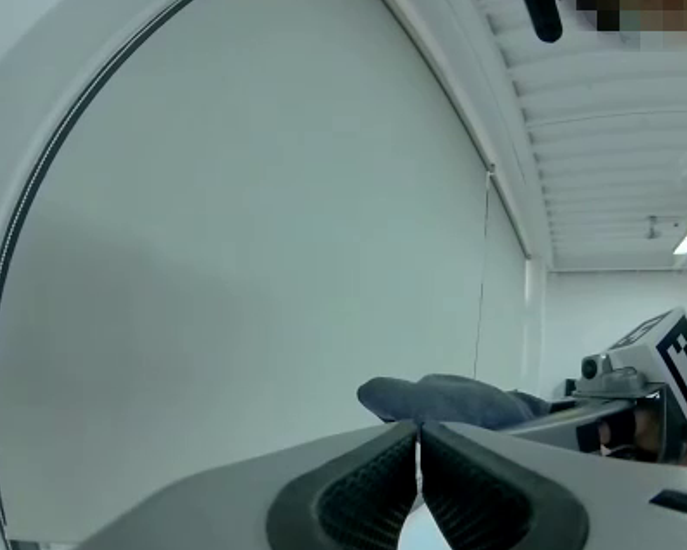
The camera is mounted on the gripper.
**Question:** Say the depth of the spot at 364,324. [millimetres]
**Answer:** 732mm

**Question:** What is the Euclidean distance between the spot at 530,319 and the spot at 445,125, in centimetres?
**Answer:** 251.8cm

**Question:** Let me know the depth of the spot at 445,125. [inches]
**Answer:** 49.4in

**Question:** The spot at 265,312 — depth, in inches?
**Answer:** 21.4in

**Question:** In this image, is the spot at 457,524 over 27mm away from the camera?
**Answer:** yes

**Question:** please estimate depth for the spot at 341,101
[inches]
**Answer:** 28.9in

